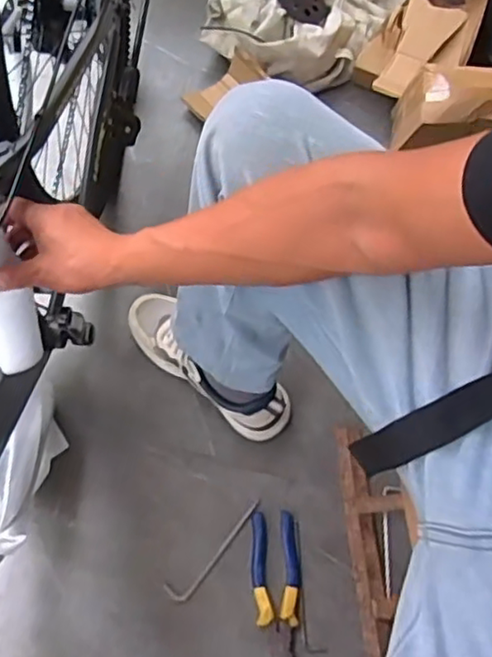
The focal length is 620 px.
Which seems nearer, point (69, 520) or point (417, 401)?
point (417, 401)

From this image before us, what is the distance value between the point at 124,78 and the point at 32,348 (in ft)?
1.553

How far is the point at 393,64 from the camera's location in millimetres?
1019

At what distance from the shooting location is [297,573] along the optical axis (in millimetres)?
868

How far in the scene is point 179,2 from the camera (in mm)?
1249

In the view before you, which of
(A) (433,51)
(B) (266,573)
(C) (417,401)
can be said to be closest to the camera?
(C) (417,401)

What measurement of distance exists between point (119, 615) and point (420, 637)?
0.466m

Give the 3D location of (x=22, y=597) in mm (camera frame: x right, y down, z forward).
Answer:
(-284, 324, 850)

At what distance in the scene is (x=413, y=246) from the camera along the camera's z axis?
0.415 meters

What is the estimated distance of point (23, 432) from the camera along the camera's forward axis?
0.793 m

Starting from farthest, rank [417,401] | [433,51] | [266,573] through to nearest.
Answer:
[433,51] → [266,573] → [417,401]

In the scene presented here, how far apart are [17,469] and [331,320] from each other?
434 millimetres

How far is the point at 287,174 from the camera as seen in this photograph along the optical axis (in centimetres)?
46.4

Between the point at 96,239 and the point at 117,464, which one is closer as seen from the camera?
the point at 96,239

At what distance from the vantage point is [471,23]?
3.430 ft

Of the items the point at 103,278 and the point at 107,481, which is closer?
the point at 103,278

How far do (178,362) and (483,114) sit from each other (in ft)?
1.818

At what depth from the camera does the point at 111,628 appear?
0.844 m

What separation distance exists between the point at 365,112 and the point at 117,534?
80.7 centimetres

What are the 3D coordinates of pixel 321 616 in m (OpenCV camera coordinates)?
(0.087, 0.337, 0.862)

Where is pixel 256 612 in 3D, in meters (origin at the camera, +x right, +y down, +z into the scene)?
(0.008, 0.328, 0.843)

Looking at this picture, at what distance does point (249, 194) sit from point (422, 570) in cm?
31.6

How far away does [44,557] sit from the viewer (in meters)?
0.866
